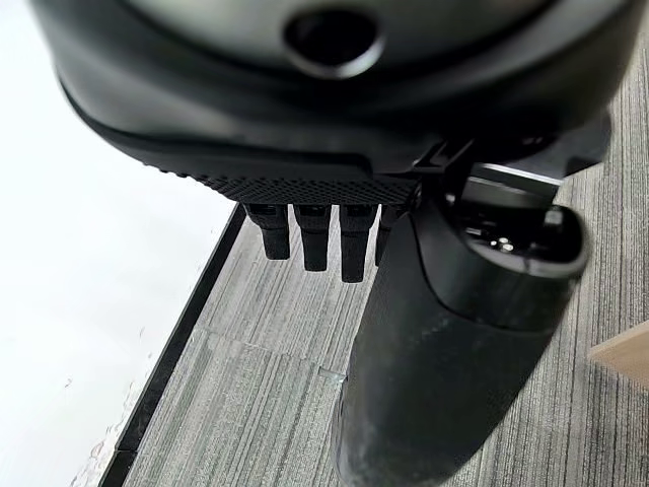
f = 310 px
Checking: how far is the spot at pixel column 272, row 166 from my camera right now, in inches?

Somewhere near 2.5 in.

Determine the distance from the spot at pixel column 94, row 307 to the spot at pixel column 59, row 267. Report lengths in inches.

approx 3.5 in

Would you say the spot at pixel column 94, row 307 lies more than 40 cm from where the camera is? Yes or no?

yes

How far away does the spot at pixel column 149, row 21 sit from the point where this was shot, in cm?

Looks like 4.3 cm.

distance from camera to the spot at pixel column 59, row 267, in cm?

Maybe 47.5 cm.

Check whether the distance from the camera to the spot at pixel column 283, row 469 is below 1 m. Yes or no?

yes

